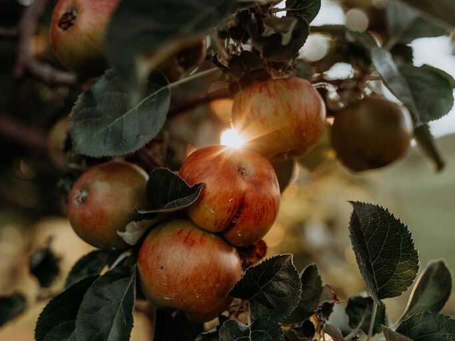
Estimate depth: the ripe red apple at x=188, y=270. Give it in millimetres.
446

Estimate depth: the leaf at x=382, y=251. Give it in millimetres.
469

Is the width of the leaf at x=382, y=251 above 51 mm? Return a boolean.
false

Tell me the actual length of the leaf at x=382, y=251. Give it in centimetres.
6.7

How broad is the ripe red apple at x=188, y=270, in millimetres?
70

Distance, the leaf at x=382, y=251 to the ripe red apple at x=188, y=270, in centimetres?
13.4

